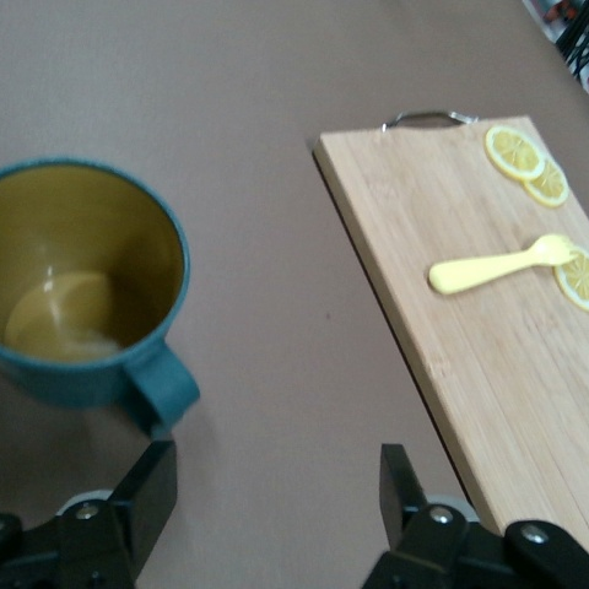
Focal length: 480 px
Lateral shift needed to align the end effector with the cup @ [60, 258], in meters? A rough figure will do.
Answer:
Left 0.11 meters
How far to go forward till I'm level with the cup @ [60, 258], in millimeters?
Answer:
~75 millimeters
